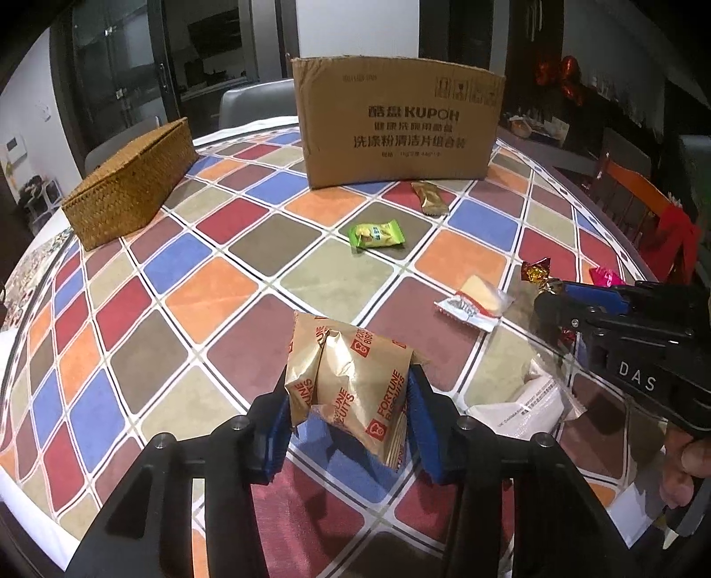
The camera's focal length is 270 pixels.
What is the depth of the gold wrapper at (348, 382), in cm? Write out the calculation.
Physical size ≈ 3.7 cm
Opposite edges: (336, 426), (364, 329)
Size in the image = √((364 - 336)² + (426 - 329)²) = 101 px
Distance = focal length · physical size / size in the image = 270 · 3.7 / 101 = 9.9 cm
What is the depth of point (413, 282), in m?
0.199
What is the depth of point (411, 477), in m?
0.119
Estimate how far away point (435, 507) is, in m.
0.106
